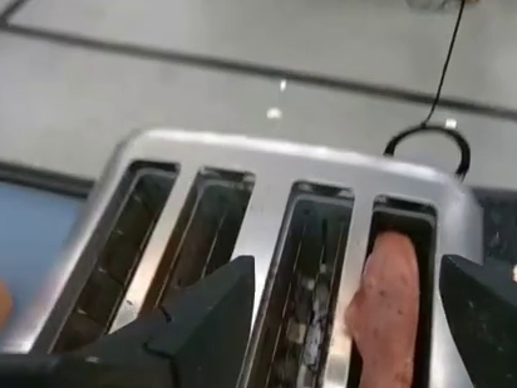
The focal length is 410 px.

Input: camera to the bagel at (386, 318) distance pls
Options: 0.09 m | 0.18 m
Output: 0.18 m
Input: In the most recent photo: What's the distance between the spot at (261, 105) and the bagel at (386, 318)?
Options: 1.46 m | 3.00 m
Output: 1.46 m
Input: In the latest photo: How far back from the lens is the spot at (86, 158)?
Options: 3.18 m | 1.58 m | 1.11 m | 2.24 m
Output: 1.58 m
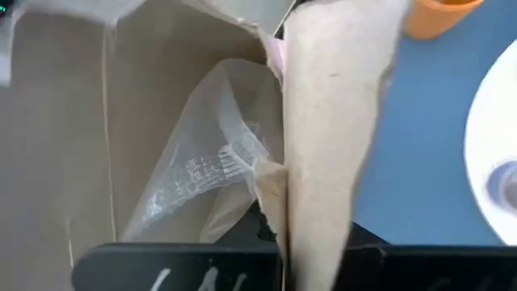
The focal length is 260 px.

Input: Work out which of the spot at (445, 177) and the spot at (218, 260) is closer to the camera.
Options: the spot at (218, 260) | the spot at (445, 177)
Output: the spot at (218, 260)
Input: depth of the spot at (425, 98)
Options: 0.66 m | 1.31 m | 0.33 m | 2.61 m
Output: 0.33 m
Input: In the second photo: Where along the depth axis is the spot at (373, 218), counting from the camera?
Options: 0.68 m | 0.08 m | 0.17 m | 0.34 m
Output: 0.34 m
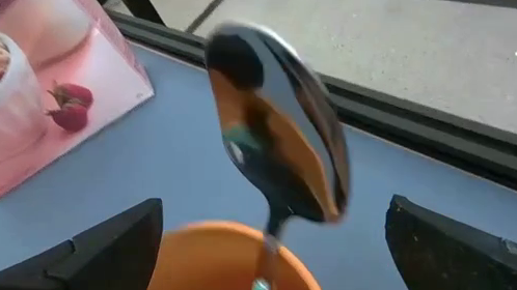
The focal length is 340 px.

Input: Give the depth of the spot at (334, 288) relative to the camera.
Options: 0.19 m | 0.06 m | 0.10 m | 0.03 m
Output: 0.19 m
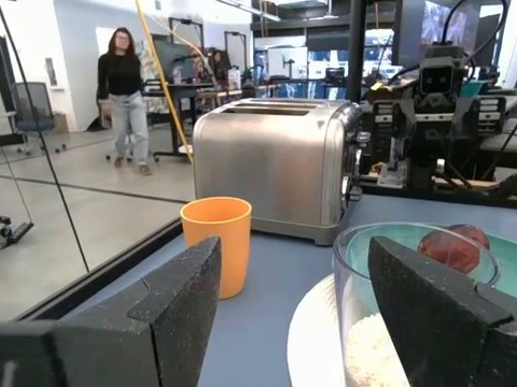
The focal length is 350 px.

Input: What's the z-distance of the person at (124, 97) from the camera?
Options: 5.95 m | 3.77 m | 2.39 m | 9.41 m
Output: 3.77 m
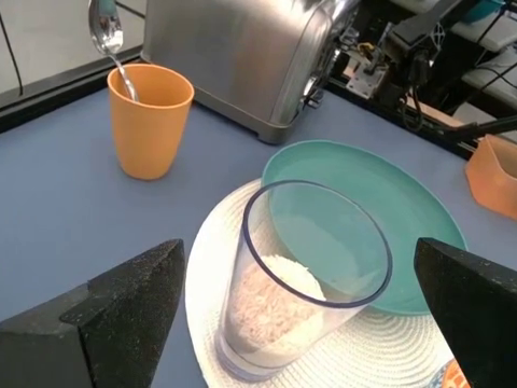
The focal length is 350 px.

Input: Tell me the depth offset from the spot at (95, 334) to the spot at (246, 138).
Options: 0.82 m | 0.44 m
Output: 0.44 m
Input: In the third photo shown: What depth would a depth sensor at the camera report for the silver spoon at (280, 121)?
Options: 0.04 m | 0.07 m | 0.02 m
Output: 0.07 m
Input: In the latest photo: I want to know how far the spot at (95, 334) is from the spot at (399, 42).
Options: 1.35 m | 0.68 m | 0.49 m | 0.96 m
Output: 0.68 m
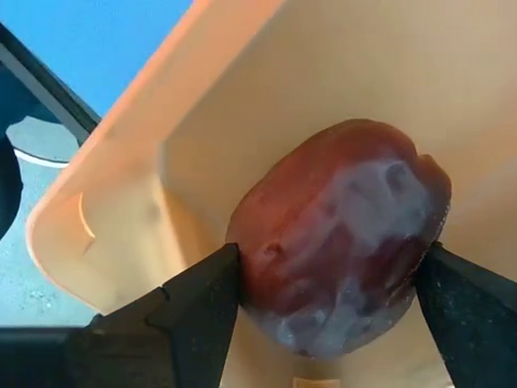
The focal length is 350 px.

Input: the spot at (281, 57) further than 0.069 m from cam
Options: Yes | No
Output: Yes
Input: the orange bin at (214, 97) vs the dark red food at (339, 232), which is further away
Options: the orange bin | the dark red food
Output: the orange bin
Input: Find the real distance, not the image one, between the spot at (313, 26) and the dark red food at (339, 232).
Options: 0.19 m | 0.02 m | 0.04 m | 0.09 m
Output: 0.09 m
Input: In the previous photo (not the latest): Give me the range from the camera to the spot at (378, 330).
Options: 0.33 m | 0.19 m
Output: 0.33 m
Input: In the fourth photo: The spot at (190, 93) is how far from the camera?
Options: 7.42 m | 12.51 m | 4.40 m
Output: 4.40 m
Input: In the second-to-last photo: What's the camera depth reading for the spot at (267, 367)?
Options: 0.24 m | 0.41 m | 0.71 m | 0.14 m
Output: 0.24 m
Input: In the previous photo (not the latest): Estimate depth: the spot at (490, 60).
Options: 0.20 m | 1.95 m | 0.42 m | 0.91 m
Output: 0.91 m
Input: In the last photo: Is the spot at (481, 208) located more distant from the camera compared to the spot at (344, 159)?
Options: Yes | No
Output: Yes
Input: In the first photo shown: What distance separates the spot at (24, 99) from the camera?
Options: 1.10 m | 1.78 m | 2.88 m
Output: 1.78 m
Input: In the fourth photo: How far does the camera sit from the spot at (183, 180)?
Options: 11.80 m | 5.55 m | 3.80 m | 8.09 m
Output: 3.80 m
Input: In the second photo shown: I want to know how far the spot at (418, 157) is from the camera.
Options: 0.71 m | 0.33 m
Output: 0.33 m
